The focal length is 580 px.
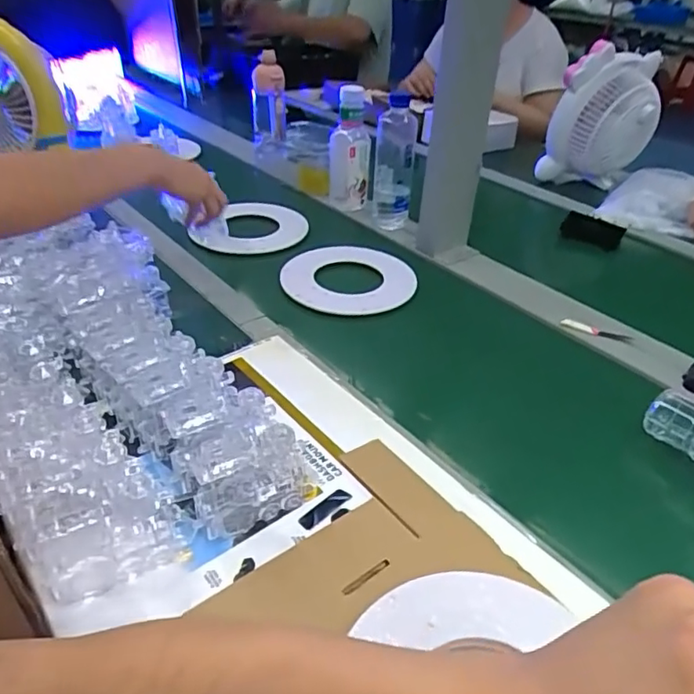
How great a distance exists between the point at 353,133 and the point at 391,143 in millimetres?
74

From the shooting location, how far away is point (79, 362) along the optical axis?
552 mm

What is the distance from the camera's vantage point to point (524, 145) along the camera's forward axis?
1451mm

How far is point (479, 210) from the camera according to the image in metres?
1.17

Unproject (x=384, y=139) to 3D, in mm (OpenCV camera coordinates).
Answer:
(61, -335, 934)

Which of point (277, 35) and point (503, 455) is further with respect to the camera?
point (277, 35)

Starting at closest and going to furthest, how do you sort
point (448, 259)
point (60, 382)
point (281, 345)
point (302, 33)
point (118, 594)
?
point (118, 594) < point (60, 382) < point (281, 345) < point (448, 259) < point (302, 33)

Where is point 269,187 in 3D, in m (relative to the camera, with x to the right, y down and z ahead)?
(-0.164, -0.336, 1.223)

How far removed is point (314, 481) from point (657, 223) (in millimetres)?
815

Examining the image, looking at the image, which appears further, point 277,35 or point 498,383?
point 277,35

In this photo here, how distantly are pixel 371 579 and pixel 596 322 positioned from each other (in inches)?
19.13

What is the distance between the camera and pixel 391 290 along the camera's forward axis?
0.81m

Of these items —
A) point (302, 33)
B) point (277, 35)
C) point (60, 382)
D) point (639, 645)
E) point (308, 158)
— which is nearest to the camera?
point (639, 645)

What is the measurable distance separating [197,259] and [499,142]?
763 millimetres

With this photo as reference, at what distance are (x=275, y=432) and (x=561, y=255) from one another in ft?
2.48

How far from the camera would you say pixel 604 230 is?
0.99 metres

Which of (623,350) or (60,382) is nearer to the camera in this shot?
(60,382)

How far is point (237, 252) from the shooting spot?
3.070 ft

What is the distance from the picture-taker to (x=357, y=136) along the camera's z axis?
96.6cm

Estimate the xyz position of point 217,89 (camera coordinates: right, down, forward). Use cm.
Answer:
(-42.1, -83.8, 189.0)

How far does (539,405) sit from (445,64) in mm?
470

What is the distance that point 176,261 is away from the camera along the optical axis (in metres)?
0.93

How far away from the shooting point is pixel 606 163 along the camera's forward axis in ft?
3.79
